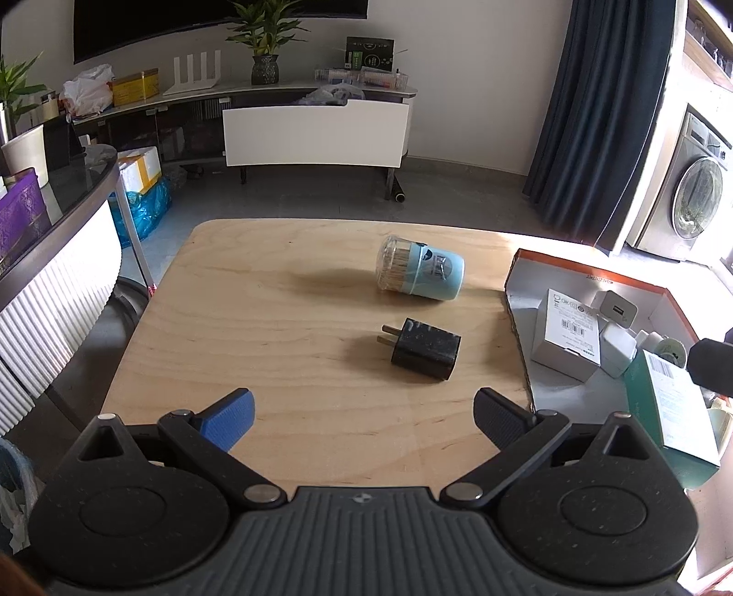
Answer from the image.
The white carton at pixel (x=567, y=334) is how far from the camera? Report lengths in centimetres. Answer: ~25.1 centimetres
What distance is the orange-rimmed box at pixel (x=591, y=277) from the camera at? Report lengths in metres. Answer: ~0.306 metres
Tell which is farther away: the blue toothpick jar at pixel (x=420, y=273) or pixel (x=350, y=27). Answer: pixel (x=350, y=27)
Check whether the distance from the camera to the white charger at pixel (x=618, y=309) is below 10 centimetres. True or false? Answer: false
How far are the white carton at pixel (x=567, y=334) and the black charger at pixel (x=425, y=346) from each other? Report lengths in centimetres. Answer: ~12.7 centimetres
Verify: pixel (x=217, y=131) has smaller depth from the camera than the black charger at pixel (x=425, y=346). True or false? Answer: false
